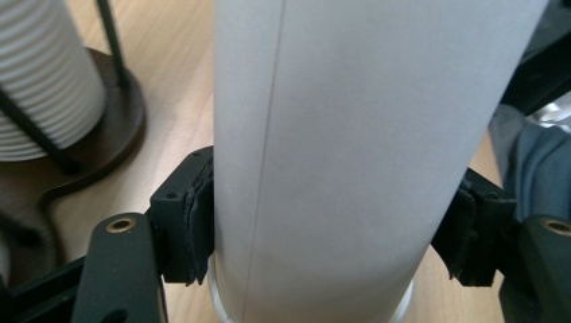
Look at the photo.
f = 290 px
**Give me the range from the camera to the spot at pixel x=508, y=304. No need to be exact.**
The spot at pixel x=508, y=304 sits about 6 cm away.

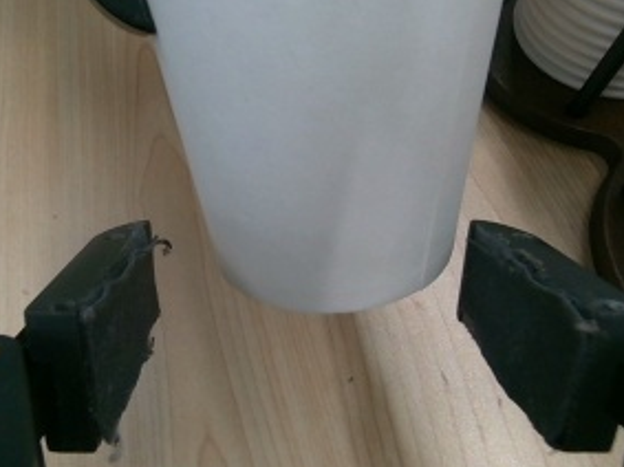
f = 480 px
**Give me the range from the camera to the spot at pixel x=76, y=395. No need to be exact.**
The spot at pixel x=76, y=395 sits about 7 cm away.

